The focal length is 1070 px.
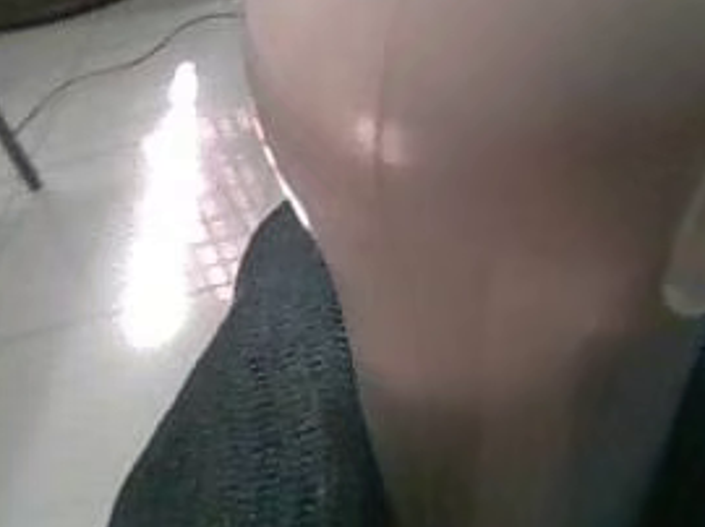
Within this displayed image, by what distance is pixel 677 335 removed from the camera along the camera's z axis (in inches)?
2.38

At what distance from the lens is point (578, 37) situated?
61mm

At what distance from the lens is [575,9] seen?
0.060 m

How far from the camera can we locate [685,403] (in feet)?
0.227

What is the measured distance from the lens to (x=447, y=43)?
0.201 ft

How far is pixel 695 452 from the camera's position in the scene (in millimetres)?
69

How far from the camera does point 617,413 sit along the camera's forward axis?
0.061m

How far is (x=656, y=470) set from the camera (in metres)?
0.068

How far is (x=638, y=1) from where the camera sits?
6.1 centimetres
